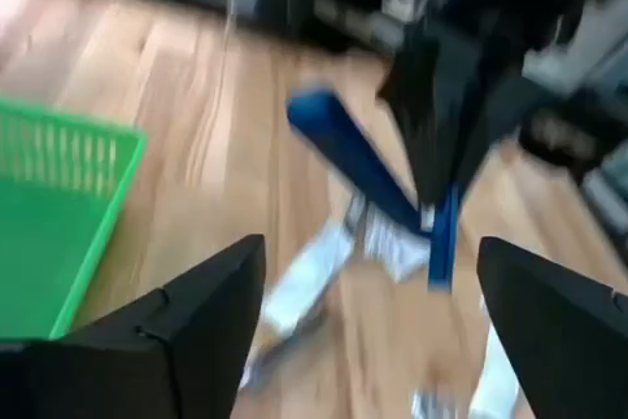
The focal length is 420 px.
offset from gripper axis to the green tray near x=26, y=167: left 20 cm / down 2 cm
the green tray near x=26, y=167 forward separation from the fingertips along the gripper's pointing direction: 15 cm
